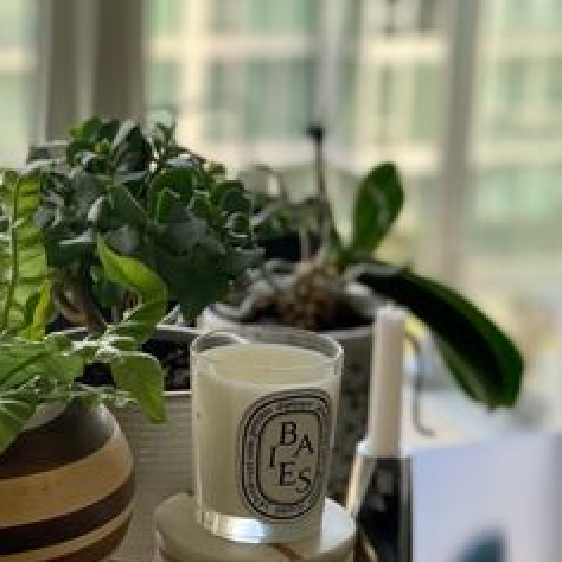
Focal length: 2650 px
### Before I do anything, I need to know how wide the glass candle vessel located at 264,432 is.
I'd say 0.07 metres.

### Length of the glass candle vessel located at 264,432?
Around 0.10 metres, longest side.

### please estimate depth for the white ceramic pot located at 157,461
Looks like 1.38 metres.

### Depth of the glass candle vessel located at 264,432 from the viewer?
The camera is 1.27 metres from the glass candle vessel located at 264,432.

